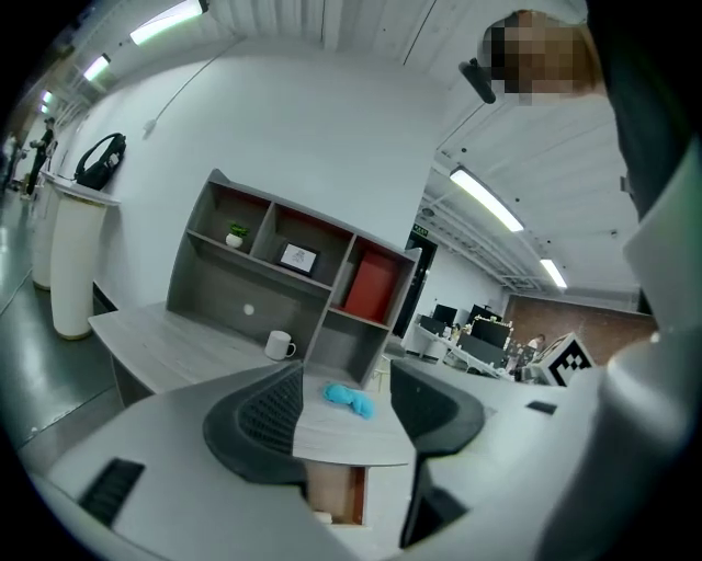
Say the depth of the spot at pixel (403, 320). Roughly 150 in.
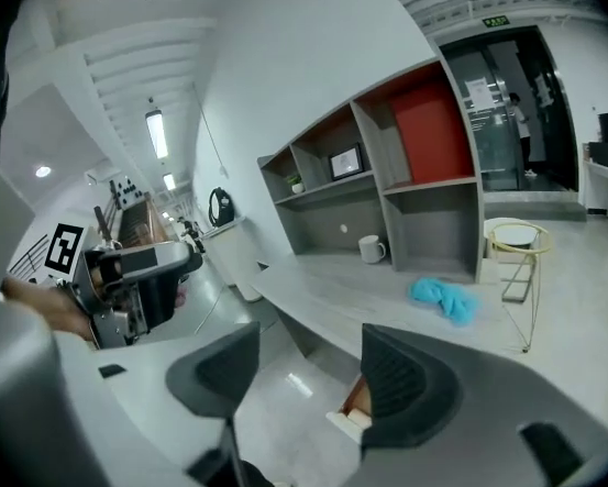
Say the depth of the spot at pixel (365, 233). Roughly 28 in.
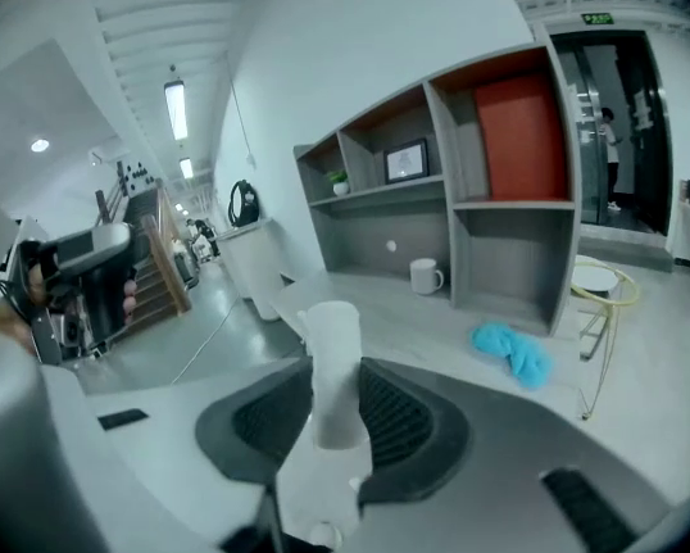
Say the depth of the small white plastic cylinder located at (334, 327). Roughly 4 in.
